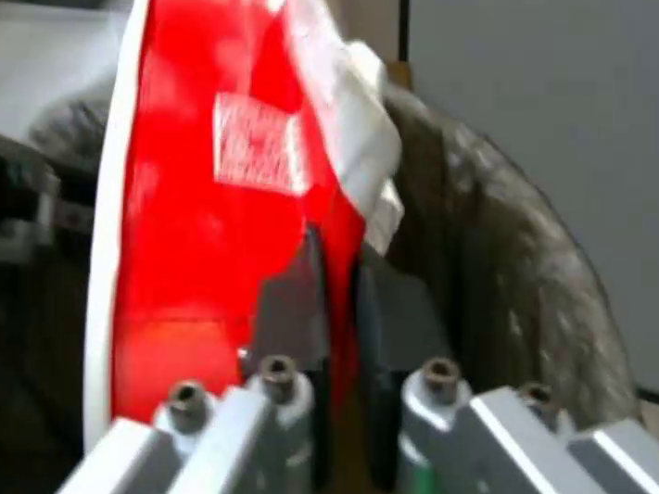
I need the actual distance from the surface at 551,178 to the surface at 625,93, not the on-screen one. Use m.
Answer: 0.135 m.
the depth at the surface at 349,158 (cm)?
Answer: 13.6 cm.
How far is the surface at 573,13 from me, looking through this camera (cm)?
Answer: 73.0 cm.
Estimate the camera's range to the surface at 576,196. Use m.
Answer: 0.769 m.
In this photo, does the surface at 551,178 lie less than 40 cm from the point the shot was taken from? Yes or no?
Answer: No.
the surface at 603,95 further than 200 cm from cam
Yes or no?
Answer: No.
